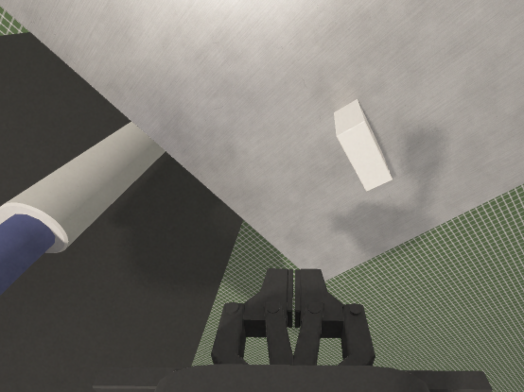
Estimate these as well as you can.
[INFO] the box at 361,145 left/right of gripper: Right
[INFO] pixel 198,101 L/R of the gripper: Left
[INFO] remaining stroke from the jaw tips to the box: 150 mm
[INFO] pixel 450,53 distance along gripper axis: 210 mm
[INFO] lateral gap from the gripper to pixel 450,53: 138 mm to the right
